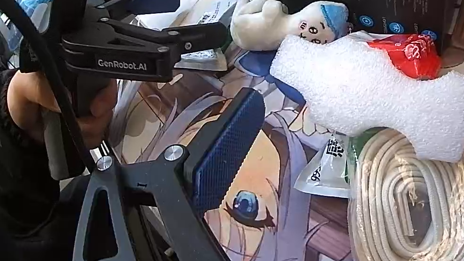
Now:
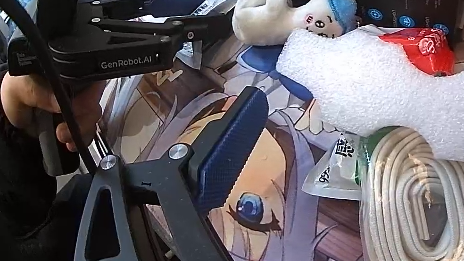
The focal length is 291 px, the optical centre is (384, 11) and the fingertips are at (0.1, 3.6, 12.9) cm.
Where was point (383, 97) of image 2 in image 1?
[368, 99]
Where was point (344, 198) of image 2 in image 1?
[334, 196]
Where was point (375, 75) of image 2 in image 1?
[361, 79]
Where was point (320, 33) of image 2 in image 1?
[313, 39]
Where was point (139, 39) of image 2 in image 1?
[139, 45]
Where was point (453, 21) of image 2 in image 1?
[441, 27]
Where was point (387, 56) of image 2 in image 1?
[372, 61]
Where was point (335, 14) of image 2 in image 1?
[327, 21]
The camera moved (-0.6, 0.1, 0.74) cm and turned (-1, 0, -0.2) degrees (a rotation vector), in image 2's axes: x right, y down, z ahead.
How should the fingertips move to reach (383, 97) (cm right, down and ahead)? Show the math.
Same point in image 1: (368, 99)
Lens distortion: small
Corrected for the turn = (368, 99) rotated by (1, 0, 0.2) degrees = (368, 93)
Parallax in x = 368 - 383 = -15 px
Pixels from centre = 368 - 384 = -16 px
Depth = (focal length * move right - pixels from centre * move ahead) / parallax = (291 * (-0.6) - (-16) * 0.74) / (-15) = (-174.6 - (-11.84)) / (-15) = -162.76 / (-15) = 10.9 cm
Right of the camera = (x - centre x) * depth / focal length = (383 - 384) * 10.9 / 291 = 0.0 cm
Down from the camera = (y - centre y) * depth / focal length = (97 - 11) * 10.9 / 291 = 3.2 cm
Offset = (right, down, depth) - fingertips = (0.0, 3.2, 10.9) - (0.1, 3.6, 12.9) = (-0.1, -0.4, -2.0) cm
Is that point where the fingertips would close? yes
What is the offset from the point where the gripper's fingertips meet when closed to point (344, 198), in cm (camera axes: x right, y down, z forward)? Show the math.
Same point in image 1: (334, 196)
Lens distortion: too large to triangulate
Estimated depth: about 11.4 cm
Right of the camera: about -1.9 cm
Down from the camera: about 8.7 cm
Offset = (right, down, depth) - fingertips = (-1.9, 8.7, 11.4) - (0.1, 3.6, 12.9) = (-2.0, 5.1, -1.5) cm
Is that point where the fingertips would close? no
